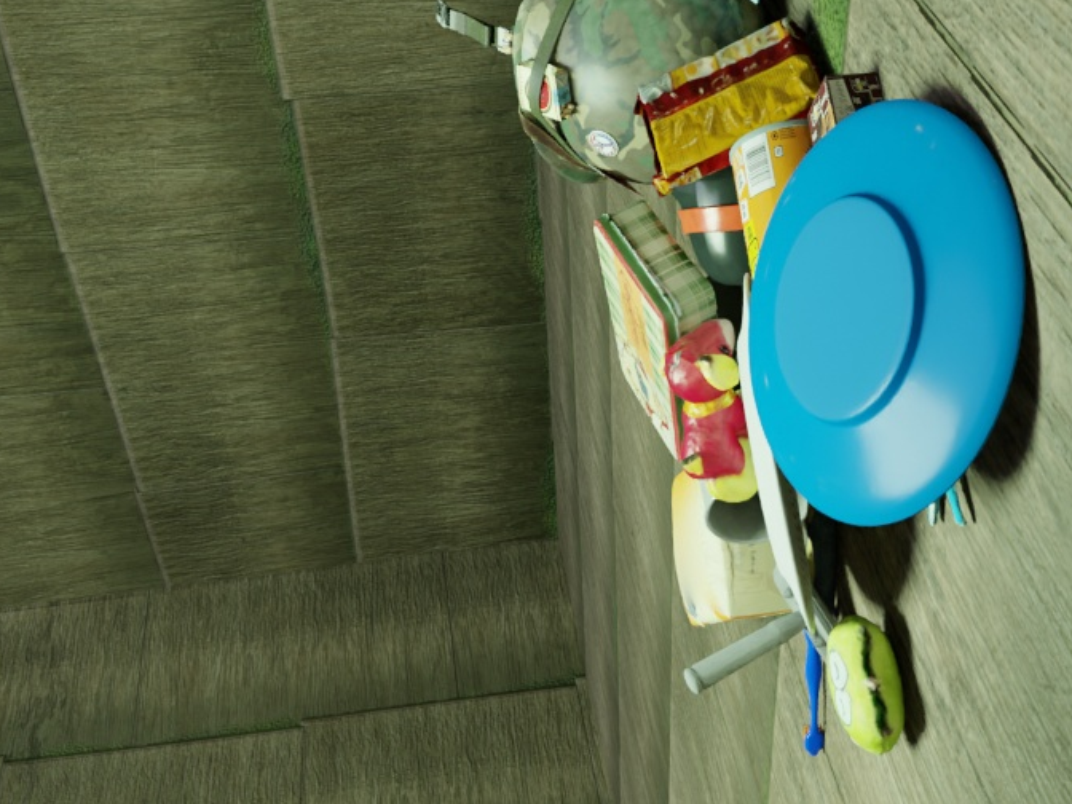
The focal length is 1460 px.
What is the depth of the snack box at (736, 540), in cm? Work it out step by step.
Opposite edges: (679, 472), (725, 623)
True size ~ 14.0 cm
Size in pixels = sqrt((725 - 679)**2 + (623 - 472)**2) = 158 px
Distance = focal length * true size / size in pixels = 1460 * 14.0 / 158 = 129.4 cm
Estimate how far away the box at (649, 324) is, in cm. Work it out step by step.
Opposite edges: (633, 204), (679, 457)
True size ~ 20.0 cm
Size in pixels = sqrt((679 - 633)**2 + (457 - 204)**2) = 257 px
Distance = focal length * true size / size in pixels = 1460 * 20.0 / 257 = 113.6 cm
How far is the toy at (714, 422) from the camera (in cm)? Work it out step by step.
Opposite edges: (706, 320), (734, 504)
True size ~ 13.4 cm
Size in pixels = sqrt((734 - 706)**2 + (504 - 320)**2) = 186 px
Distance = focal length * true size / size in pixels = 1460 * 13.4 / 186 = 105.2 cm
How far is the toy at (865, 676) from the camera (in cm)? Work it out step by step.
Opposite edges: (855, 615), (874, 753)
True size ~ 9.2 cm
Size in pixels = sqrt((874 - 855)**2 + (753 - 615)**2) = 139 px
Distance = focal length * true size / size in pixels = 1460 * 9.2 / 139 = 96.6 cm
